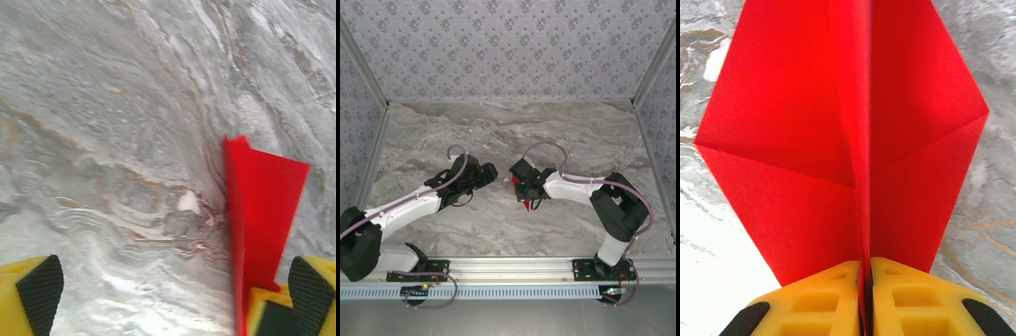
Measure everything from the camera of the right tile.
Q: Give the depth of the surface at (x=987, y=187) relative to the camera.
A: Roughly 9.7 centimeters.
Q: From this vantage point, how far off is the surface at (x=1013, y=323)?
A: Maybe 9.9 centimeters.
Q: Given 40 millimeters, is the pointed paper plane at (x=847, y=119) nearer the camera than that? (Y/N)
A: N
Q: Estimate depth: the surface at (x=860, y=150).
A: Roughly 9.3 centimeters.
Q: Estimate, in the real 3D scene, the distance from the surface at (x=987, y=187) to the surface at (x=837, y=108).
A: I'd say 6.2 centimeters.
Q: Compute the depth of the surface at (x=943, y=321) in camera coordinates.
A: Somewhere near 5.7 centimeters.
